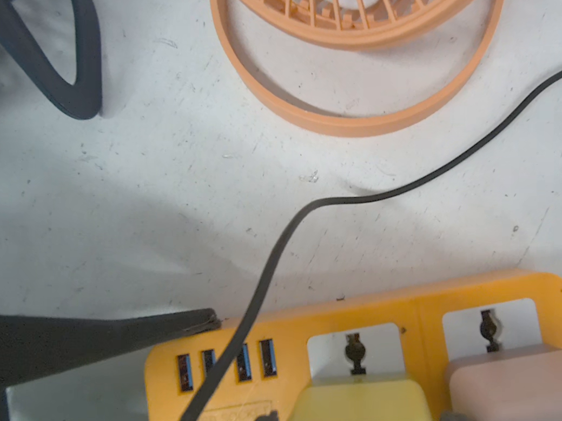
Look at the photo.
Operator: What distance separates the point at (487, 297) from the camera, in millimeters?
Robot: 125 millimeters
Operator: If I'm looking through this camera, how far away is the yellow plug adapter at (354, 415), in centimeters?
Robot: 8.8 centimeters
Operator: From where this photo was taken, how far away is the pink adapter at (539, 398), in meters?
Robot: 0.086 meters
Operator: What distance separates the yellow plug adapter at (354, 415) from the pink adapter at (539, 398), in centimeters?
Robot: 4.9 centimeters
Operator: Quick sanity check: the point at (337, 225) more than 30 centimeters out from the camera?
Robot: no
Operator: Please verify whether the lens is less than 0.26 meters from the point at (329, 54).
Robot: yes
